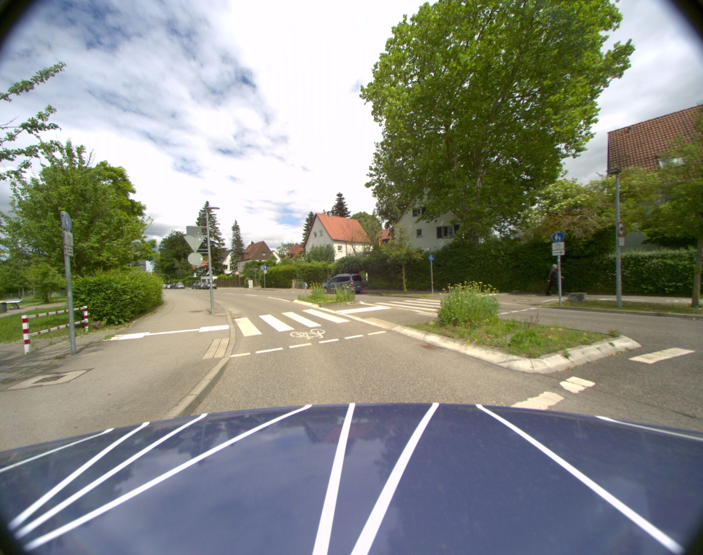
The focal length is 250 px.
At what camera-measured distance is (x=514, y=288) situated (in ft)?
51.5

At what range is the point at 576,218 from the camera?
13007mm

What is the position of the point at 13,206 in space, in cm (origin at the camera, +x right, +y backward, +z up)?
(-1174, -855, 256)

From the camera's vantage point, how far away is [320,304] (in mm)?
12772

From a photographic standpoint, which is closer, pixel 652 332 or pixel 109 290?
pixel 652 332

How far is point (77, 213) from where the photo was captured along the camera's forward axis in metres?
9.19

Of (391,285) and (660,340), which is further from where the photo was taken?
(391,285)

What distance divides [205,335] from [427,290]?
16131mm

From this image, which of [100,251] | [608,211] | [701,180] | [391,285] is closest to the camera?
[701,180]

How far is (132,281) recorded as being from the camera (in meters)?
10.1

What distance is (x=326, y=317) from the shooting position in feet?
34.0

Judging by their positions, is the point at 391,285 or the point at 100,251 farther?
the point at 391,285

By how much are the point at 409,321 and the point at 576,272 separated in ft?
37.1

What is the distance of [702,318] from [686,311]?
1.32 m

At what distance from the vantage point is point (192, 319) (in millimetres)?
11113

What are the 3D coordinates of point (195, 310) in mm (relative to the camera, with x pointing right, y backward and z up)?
(-9153, -14318, -1738)

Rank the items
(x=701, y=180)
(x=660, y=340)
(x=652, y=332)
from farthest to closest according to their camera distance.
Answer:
(x=701, y=180)
(x=652, y=332)
(x=660, y=340)

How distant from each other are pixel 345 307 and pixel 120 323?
916 cm

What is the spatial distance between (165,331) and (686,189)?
17.7 meters

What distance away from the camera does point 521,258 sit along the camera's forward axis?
15056 millimetres

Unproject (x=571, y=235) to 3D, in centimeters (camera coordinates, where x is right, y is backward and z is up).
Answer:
(1160, -1311, 237)

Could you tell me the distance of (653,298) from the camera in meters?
11.8

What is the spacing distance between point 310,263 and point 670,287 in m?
33.6
